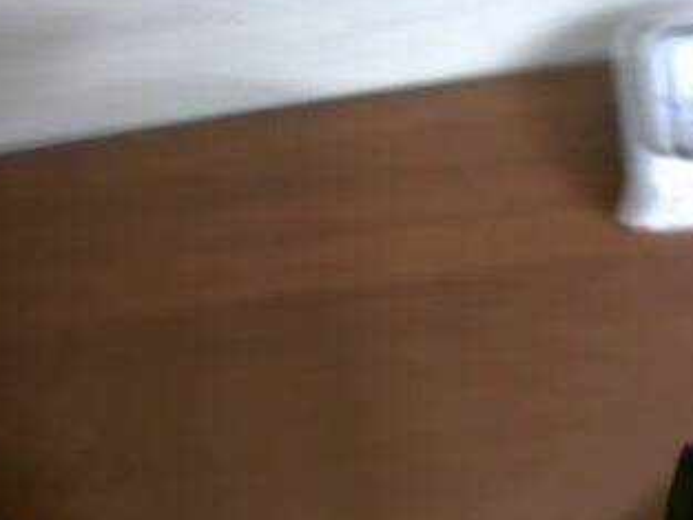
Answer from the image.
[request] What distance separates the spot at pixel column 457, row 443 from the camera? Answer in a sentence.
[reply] I'd say 0.476 m.
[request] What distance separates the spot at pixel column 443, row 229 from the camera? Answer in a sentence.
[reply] I'd say 0.522 m.
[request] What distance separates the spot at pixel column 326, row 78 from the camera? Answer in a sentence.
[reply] I'd say 0.540 m.
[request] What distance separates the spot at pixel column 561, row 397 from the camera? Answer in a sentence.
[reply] I'd say 0.478 m.
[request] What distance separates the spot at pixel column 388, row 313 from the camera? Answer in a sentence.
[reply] I'd say 0.508 m.
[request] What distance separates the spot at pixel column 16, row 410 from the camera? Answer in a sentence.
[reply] I'd say 0.512 m.
